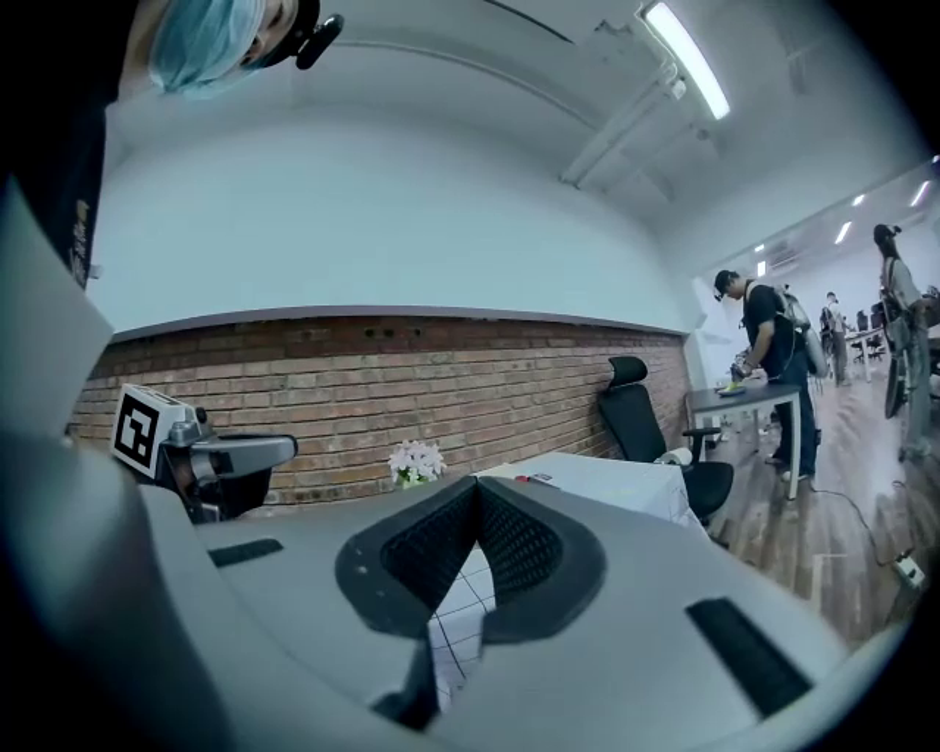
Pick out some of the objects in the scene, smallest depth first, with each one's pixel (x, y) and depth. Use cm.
1. white flower bouquet: [411, 463], 63.7 cm
2. black office chair: [624, 406], 119.1 cm

